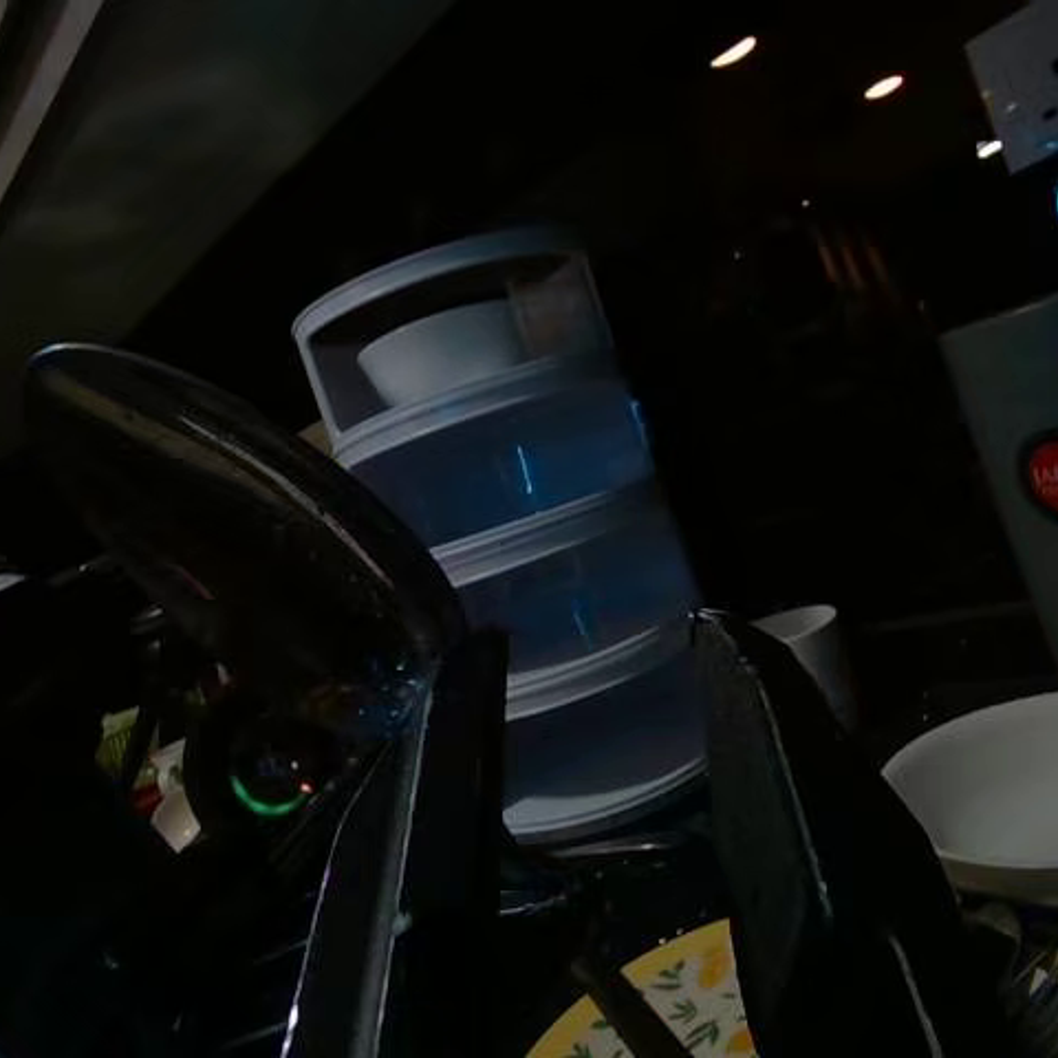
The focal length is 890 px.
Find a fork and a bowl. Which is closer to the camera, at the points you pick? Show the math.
Fork: at (1052, 1012), depth ≈ 27.9 cm
Bowl: at (435, 353), depth ≈ 58.1 cm
Compare the depths: 27.9 < 58.1
Closer: fork
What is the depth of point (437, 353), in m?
0.581
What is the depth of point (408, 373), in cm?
58.4
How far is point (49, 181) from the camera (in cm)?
67.9
